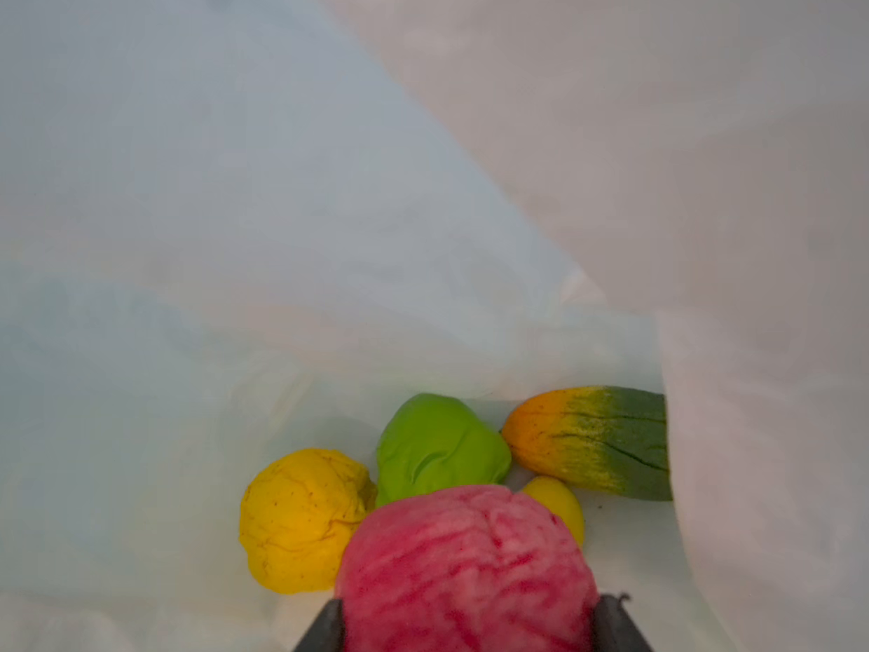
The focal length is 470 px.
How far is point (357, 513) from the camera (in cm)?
23.9
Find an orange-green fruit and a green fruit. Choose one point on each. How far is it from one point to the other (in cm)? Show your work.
Orange-green fruit: at (591, 442), depth ≈ 24.4 cm
Green fruit: at (438, 446), depth ≈ 23.3 cm
Gap in the image plane ≈ 7.9 cm
Depth gap = 24.4 − 23.3 = 1.1 cm
Straight-line distance = √(gap in the image plane² + depth gap²) = √(7.9² + 1.1²) = 8.0 cm
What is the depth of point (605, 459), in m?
0.240
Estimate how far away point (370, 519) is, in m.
0.102
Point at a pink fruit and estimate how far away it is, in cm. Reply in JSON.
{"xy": [462, 552], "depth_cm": 8.8}
